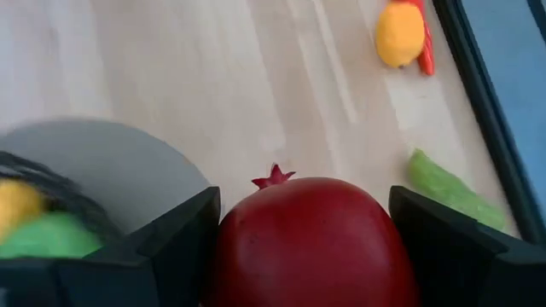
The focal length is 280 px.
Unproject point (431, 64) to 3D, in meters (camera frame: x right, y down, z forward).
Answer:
(0.200, -0.111, 0.344)

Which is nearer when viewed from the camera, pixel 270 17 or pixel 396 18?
pixel 396 18

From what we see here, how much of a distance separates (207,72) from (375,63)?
0.212 meters

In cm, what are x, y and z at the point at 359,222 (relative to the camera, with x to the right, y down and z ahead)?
(2.5, 2.0, 8.0)

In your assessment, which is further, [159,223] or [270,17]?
[270,17]

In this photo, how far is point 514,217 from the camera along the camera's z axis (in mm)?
337

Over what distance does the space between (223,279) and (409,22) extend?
34.7cm

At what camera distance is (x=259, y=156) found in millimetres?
326

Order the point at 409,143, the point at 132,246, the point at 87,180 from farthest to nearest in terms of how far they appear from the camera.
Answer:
the point at 409,143 > the point at 87,180 > the point at 132,246

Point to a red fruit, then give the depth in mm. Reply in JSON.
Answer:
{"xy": [311, 243], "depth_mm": 74}

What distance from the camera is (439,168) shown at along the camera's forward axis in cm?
30.7

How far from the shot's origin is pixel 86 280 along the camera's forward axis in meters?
0.040

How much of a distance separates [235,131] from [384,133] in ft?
0.597

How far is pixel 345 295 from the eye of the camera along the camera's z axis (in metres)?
0.071

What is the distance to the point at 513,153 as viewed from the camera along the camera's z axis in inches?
13.25

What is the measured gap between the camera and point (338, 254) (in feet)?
0.240

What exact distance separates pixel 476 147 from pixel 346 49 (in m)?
0.206

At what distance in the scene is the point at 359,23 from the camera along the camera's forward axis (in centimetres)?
35.8
